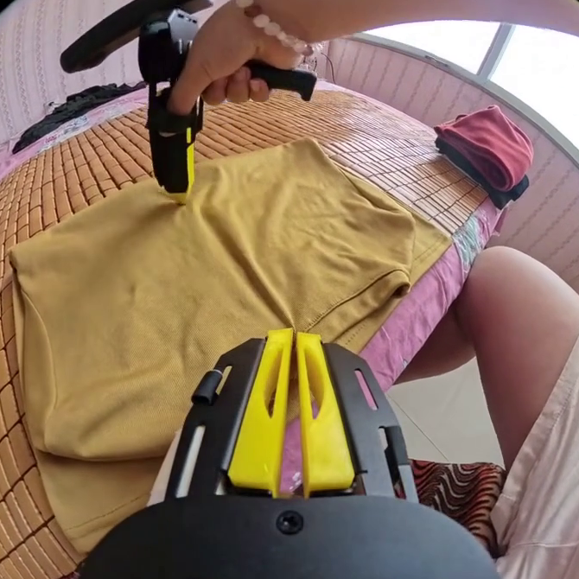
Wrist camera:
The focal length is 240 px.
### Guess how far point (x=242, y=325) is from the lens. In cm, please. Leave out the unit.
22.0

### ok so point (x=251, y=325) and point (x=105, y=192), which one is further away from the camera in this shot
point (x=105, y=192)

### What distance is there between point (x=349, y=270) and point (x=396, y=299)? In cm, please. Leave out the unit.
6.5

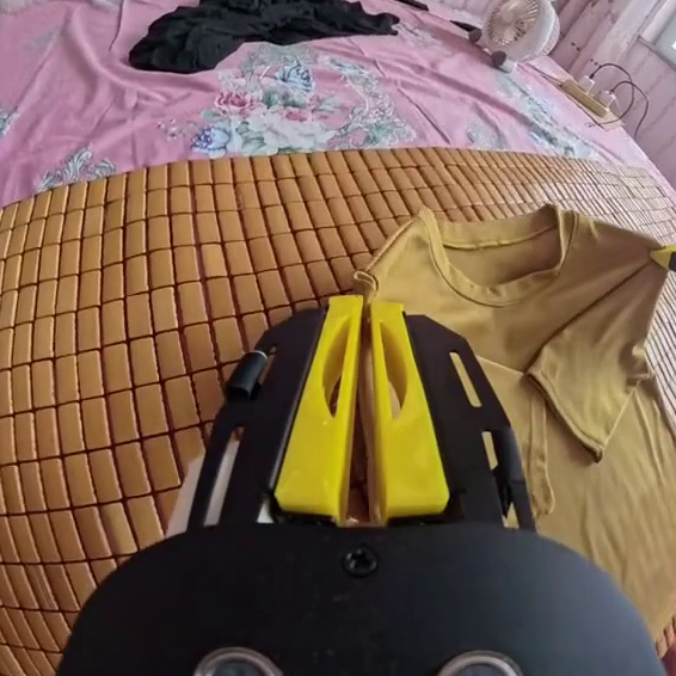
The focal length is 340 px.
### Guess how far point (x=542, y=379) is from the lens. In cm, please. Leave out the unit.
35.8

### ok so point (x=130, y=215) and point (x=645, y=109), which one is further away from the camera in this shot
point (x=645, y=109)

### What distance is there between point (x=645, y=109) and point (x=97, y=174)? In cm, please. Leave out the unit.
251.6

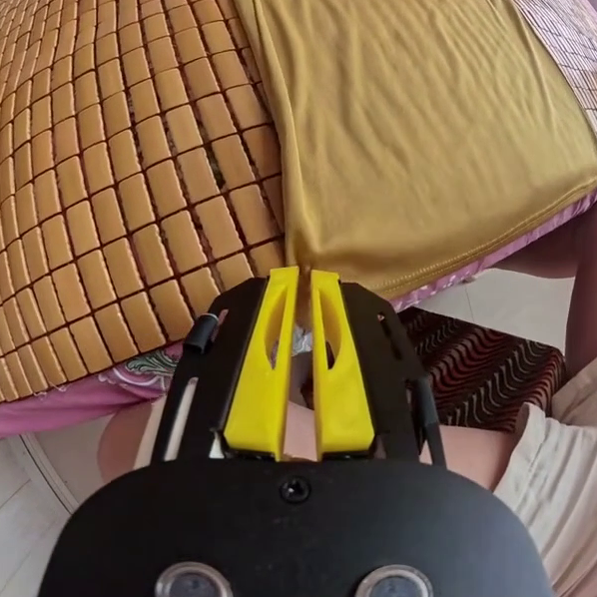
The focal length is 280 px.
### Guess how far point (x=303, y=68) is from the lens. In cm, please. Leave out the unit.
20.8

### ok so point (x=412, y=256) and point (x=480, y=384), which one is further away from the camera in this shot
point (x=480, y=384)

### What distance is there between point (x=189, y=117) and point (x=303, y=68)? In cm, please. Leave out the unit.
11.7

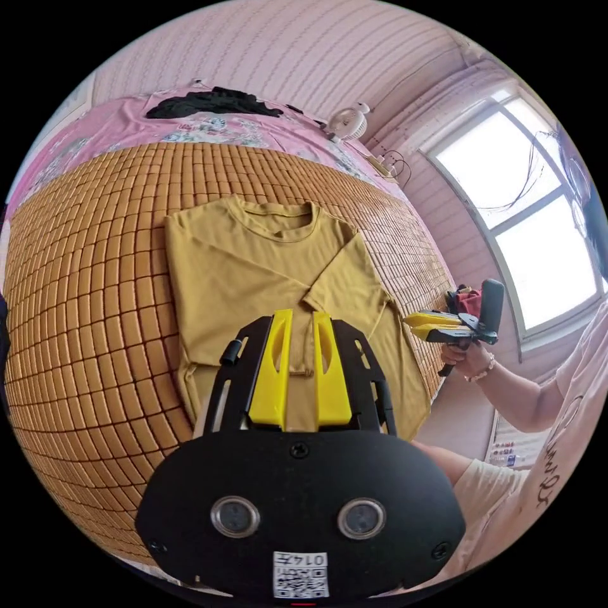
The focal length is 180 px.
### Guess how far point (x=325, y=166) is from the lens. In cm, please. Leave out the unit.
61.9

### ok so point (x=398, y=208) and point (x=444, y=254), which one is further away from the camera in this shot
point (x=444, y=254)

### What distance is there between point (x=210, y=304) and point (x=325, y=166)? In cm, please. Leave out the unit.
74.9

